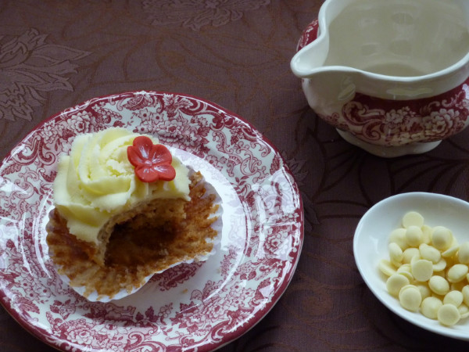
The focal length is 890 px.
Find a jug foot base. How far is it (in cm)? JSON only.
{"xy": [389, 149], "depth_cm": 49.5}
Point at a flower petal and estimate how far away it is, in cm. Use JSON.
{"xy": [140, 150], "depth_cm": 45.9}
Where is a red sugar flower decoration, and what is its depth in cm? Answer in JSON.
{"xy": [151, 160], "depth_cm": 45.9}
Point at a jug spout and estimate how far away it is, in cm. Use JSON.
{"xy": [310, 58], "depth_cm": 45.9}
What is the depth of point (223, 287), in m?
0.46
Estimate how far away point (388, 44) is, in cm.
52.5
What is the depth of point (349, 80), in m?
0.45
